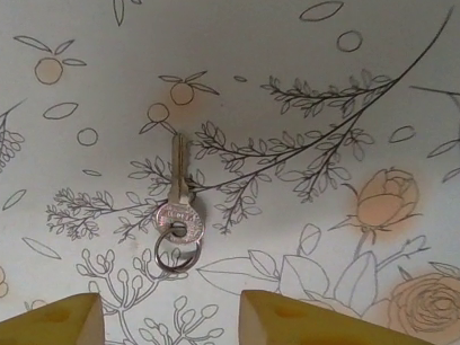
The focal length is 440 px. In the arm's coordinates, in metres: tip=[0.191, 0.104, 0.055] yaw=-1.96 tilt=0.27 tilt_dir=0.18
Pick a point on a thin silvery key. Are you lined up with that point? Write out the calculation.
Thin silvery key: at (177, 213)
Spot straight below the gripper: (191, 232)
Gap right in the picture ≈ -0.004 m
Gap up in the picture ≈ 0.006 m
Picture right, in the arm's axes = (cos(yaw), sin(yaw)) = (cos(-1.96), sin(-1.96)) = (-0.379, -0.925)
Picture up, in the arm's axes = (-sin(yaw), cos(yaw)) = (0.925, -0.379)
Move = gap right × picture right + gap up × picture up = -0.004 × (-0.379, -0.925) + 0.006 × (0.925, -0.379) = (0.007, 0.001) m
Target = tip + move = (0.191, 0.104) + (0.007, 0.001) = (0.198, 0.105) m
Distance to move = √(0.007² + 0.001²) = 0.007 m
Lined up (within 0.02 m)? 0.007 < 0.02, so yes
